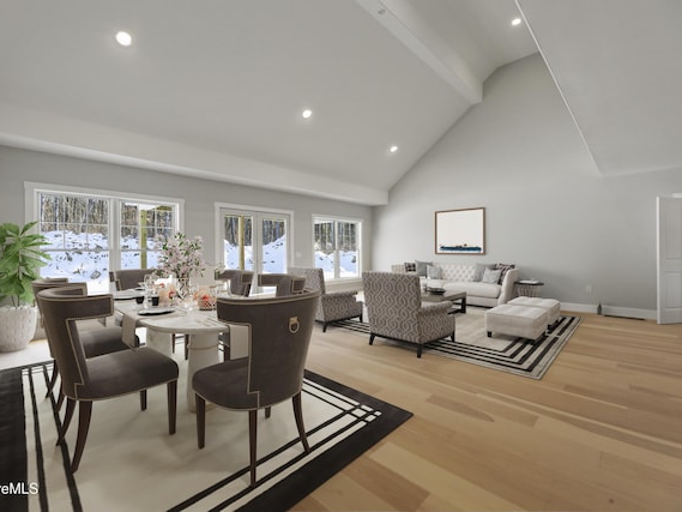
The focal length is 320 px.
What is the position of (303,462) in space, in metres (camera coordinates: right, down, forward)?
(-0.21, 1.17, 1.83)

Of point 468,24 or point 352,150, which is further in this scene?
point 352,150

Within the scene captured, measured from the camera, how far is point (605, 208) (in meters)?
6.05

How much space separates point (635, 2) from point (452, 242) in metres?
5.12

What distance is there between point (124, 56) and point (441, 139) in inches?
264

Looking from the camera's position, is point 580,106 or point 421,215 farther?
point 421,215

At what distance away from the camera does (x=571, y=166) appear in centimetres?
635

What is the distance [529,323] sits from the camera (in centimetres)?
400

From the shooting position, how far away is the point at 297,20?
4.06 m

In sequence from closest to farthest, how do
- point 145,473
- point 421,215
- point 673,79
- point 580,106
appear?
point 145,473 → point 673,79 → point 580,106 → point 421,215

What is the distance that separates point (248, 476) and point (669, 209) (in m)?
6.78

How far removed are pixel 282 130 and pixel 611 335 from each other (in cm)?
585

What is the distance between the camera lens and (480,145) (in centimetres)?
750

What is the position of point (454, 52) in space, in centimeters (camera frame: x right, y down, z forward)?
(204, -368, 593)

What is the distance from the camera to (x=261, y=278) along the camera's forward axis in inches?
132

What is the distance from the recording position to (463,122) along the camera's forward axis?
305 inches

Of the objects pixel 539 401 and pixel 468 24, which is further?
pixel 468 24

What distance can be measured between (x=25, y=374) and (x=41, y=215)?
2.39m

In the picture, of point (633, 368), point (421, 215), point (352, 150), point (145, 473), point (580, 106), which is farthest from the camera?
point (421, 215)

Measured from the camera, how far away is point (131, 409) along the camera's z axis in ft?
7.87

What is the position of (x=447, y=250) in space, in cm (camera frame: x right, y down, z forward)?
(258, -15, 798)

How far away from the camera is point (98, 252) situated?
15.6ft

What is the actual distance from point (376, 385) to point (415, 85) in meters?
5.49
